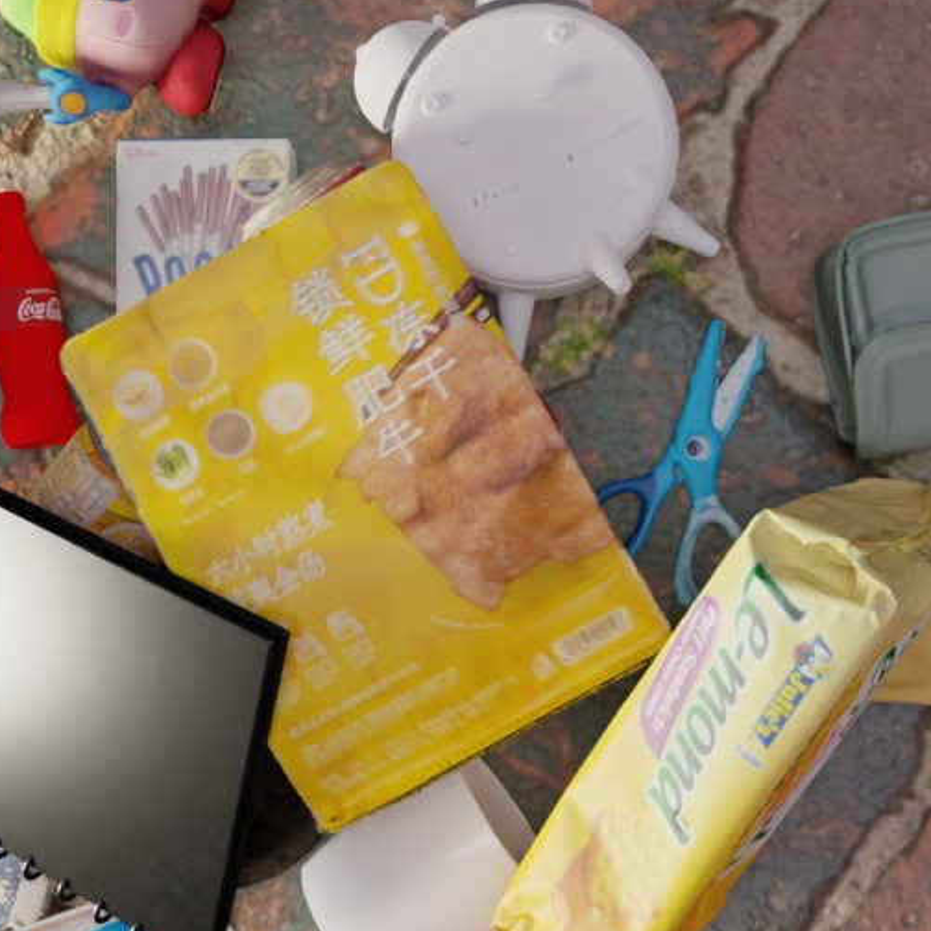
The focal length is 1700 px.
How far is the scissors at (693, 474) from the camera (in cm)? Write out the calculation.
Edges: (768, 344), (627, 552)
Actual size across the view ≈ 11.5 cm
Size in the image = √((768 - 627)² + (552 - 344)²) = 251 px
Distance from the camera = focal length × actual size / size in the image = 1700 × 11.5 / 251 = 77.9 cm
